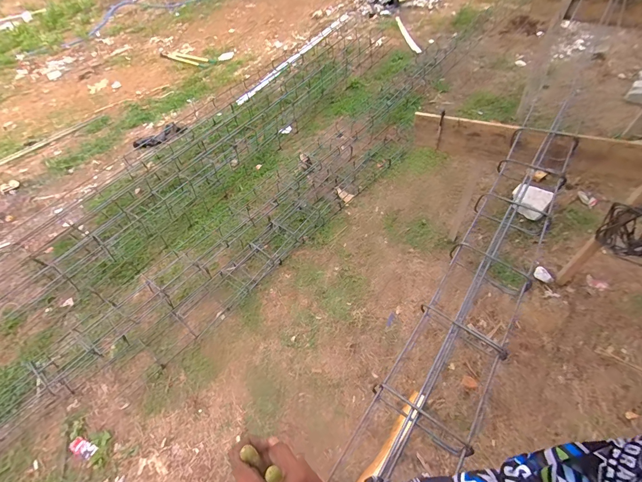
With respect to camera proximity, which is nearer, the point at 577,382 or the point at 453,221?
the point at 577,382

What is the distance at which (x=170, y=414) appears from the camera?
1.42 meters

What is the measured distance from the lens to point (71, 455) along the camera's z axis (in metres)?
1.34

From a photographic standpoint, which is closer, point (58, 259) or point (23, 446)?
point (23, 446)

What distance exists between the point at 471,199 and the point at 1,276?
276.1cm

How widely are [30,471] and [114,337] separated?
563mm

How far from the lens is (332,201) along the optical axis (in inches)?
81.40

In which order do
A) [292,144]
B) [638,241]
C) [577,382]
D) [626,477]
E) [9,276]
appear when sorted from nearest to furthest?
[626,477] < [638,241] < [577,382] < [9,276] < [292,144]

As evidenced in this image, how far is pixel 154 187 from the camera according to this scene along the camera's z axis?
2.20 meters

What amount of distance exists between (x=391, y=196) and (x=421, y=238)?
16.15 inches

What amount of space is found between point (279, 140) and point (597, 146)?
204.6 cm

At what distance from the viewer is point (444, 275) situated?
1716 mm

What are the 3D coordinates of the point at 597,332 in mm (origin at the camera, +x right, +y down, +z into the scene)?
(1238, 409, 1439)

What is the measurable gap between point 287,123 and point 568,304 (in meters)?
2.26

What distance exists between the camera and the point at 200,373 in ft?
4.93

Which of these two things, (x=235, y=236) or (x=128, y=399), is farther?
(x=235, y=236)

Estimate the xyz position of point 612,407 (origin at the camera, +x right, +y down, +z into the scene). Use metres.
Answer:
(1.153, 0.660, 1.274)

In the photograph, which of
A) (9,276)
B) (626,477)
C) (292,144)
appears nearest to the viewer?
(626,477)

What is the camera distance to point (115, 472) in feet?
4.27

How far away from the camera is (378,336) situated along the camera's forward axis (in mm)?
1552

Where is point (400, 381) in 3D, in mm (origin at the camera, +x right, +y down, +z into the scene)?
(340, 600, 1376)

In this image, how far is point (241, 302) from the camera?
5.478 ft

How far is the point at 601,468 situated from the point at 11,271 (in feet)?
8.41
